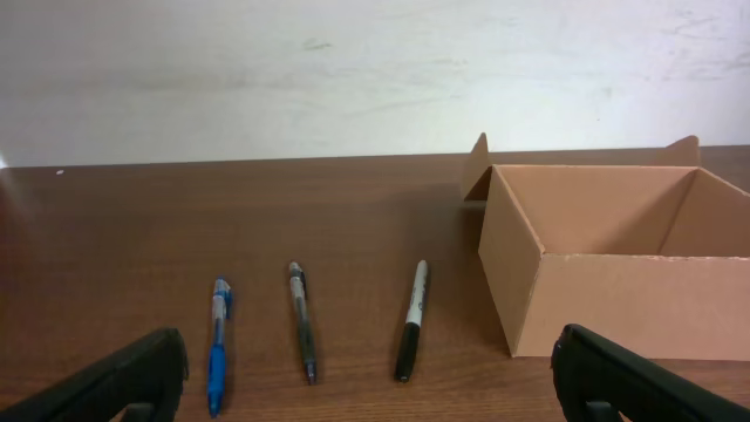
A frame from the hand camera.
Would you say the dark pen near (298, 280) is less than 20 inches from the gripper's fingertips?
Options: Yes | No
Yes
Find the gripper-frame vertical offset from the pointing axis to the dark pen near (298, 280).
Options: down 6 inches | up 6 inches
down 6 inches
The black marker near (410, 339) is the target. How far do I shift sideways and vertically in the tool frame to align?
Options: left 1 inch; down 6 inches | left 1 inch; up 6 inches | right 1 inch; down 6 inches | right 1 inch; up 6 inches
right 1 inch; down 6 inches
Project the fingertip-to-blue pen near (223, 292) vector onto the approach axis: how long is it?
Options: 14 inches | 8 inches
8 inches
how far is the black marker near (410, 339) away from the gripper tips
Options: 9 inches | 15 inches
9 inches
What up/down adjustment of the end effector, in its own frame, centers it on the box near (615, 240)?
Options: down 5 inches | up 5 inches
down 5 inches
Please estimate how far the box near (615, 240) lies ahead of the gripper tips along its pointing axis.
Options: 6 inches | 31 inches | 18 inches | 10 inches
10 inches
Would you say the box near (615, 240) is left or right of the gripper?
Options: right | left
right
